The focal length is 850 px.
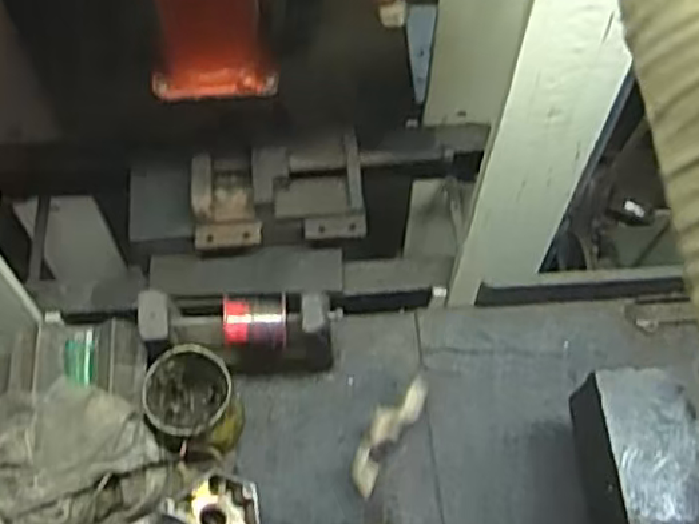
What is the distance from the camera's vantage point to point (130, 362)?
76.8 centimetres

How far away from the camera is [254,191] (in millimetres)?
1082

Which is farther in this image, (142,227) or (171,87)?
(142,227)

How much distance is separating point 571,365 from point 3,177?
951 mm

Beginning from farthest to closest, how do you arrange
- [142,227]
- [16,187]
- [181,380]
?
[16,187], [142,227], [181,380]

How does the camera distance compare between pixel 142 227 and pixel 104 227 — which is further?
pixel 104 227

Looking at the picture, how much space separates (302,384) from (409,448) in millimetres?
123

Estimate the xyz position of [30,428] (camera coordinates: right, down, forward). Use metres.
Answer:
(-0.246, 0.128, 0.662)

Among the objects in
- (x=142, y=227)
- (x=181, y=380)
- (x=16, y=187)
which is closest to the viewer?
(x=181, y=380)

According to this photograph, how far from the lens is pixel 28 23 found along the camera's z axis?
1.069 metres

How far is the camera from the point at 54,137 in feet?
4.119

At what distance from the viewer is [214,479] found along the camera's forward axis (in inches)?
27.98

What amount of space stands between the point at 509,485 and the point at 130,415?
365 mm

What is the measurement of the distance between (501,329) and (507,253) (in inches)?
6.85

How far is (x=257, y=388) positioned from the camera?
33.32 inches

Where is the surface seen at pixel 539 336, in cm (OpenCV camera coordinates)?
(20.0, 7.8, 89.3)

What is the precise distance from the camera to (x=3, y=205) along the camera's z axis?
1.430 m

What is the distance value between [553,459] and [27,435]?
0.487 m

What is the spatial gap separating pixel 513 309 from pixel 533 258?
0.179m

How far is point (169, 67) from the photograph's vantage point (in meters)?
0.852

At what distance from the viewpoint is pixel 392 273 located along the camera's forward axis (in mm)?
1172

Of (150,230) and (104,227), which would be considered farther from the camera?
(104,227)

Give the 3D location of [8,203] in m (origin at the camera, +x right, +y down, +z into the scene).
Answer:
(-0.570, -0.097, 1.440)
